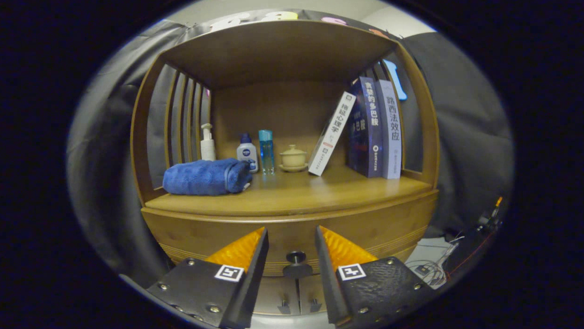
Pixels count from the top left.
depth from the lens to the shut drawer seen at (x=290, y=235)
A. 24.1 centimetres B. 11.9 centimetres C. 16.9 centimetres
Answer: C
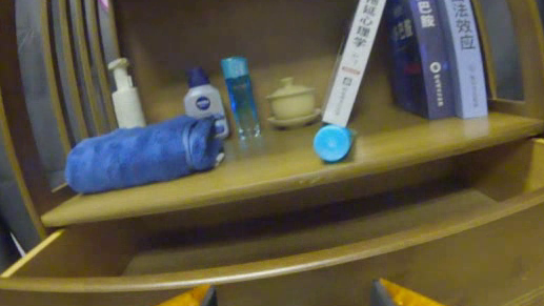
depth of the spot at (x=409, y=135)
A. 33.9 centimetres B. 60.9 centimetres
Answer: A
